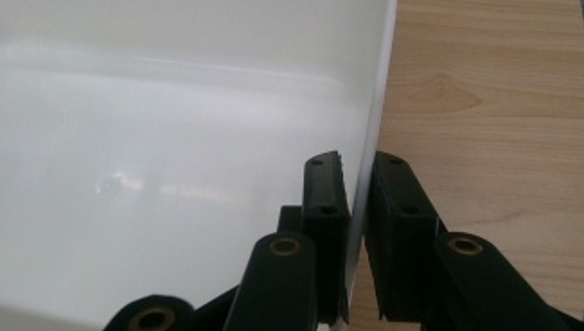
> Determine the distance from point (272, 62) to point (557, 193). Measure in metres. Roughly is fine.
Roughly 0.16 m
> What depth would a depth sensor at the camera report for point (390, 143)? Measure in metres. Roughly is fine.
Roughly 0.20 m
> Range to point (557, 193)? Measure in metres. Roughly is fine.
Roughly 0.18 m
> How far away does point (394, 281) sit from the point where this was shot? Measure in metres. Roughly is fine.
Roughly 0.08 m
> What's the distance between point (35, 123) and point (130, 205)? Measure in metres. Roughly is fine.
Roughly 0.09 m
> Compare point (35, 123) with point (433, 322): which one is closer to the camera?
Point (433, 322)
